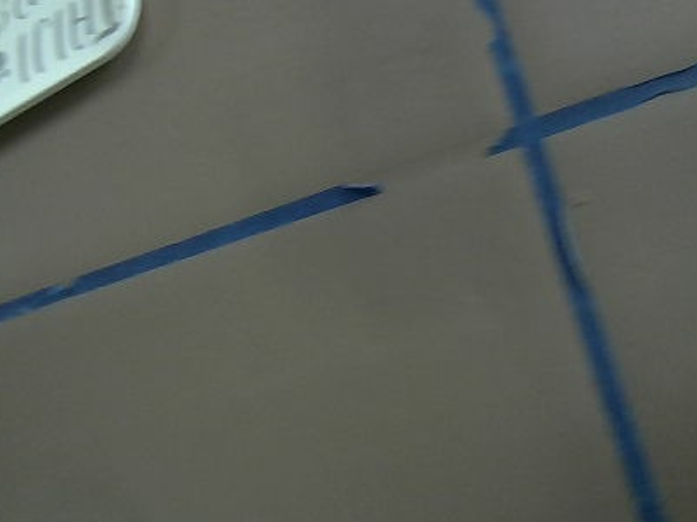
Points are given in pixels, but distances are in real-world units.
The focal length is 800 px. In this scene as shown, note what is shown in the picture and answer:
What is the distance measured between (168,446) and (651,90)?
0.287 m

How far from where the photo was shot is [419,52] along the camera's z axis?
373 mm

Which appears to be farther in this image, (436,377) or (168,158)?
(168,158)

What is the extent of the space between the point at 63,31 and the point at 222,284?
0.177m

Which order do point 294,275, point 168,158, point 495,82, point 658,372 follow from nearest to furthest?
1. point 658,372
2. point 495,82
3. point 294,275
4. point 168,158

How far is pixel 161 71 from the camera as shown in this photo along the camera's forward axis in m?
0.426

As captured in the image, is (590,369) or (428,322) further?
(428,322)

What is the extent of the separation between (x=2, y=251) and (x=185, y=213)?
0.124 m

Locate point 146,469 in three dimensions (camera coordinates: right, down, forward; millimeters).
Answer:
(-105, 108, 418)

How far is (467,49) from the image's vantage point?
365 millimetres

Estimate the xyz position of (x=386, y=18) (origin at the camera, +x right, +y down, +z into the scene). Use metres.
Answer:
(0.018, -0.116, 0.380)

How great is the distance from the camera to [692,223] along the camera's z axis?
0.326m

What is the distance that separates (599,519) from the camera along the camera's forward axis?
1.097 ft

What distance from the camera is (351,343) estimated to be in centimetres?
37.9

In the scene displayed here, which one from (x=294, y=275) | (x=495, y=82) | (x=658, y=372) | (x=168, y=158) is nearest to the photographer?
(x=658, y=372)

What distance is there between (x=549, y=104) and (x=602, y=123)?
25mm

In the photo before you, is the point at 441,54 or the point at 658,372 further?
the point at 441,54

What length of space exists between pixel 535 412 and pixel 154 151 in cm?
23.6

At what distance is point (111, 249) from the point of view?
0.432m

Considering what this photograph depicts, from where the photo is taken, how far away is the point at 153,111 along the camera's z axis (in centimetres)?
42.7

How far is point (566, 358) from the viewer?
34.2 centimetres

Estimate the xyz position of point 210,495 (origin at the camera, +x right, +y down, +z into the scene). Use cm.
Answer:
(-6.9, 11.8, 40.3)

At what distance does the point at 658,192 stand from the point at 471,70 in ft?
0.324
